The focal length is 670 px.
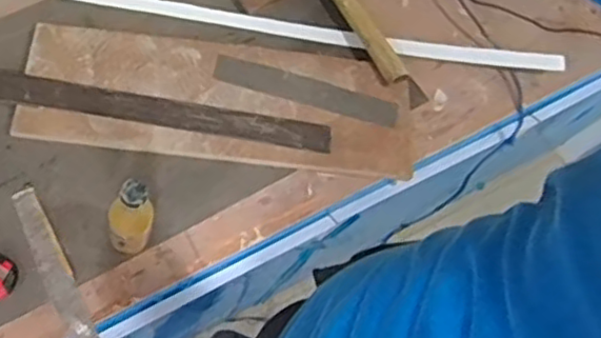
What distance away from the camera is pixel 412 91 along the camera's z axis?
1.15 meters

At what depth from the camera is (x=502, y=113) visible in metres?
1.17

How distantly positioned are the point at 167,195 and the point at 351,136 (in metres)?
0.30

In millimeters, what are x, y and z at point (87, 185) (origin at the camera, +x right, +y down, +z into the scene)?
(-311, 25, 943)

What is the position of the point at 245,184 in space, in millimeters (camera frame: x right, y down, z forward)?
(-86, 22, 1012)

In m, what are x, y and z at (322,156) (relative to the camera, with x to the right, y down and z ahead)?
(0.028, -0.022, 1.042)

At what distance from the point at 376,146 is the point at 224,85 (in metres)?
0.25

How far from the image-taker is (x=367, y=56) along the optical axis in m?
1.12

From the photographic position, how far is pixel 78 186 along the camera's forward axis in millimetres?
938

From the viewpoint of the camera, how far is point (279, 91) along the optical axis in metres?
1.06

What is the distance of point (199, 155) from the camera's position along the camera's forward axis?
3.251ft

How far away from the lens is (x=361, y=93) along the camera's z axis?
110.1 cm

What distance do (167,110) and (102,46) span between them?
151mm

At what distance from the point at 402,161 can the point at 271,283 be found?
73.6cm

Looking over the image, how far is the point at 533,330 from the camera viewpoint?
31.3 cm

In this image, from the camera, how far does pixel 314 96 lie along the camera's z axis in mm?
1073

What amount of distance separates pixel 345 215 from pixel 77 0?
0.57 metres
